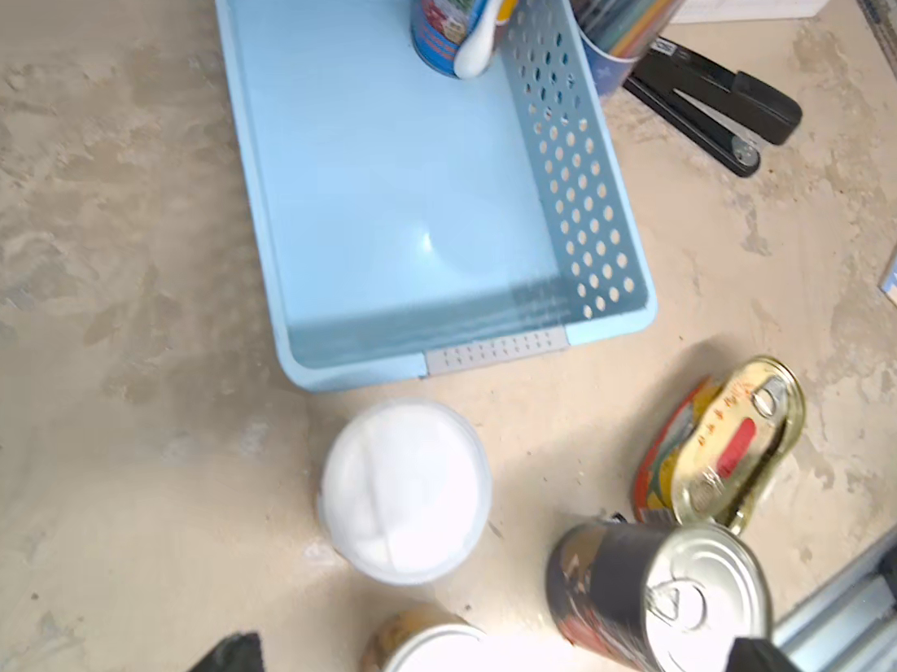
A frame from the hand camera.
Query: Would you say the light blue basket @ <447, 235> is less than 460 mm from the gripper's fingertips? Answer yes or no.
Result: yes
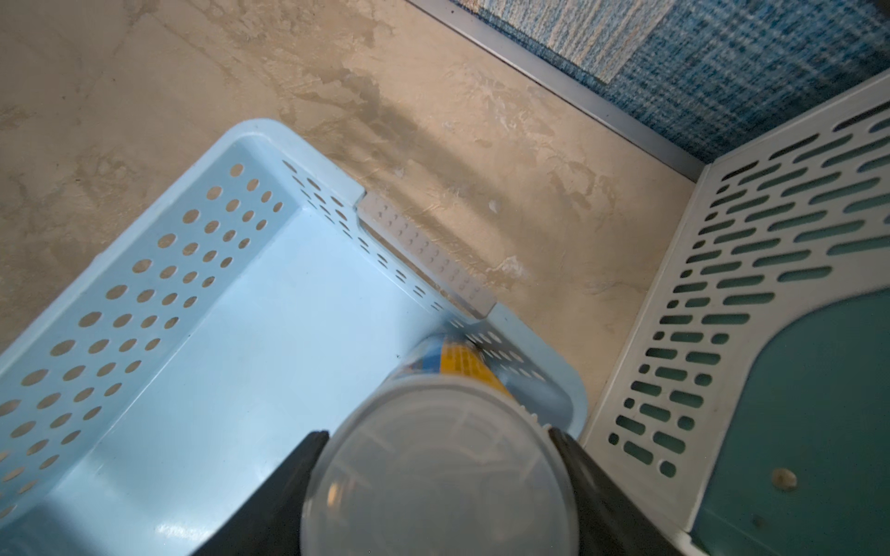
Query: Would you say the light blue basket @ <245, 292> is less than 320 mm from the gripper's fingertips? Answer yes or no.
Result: yes
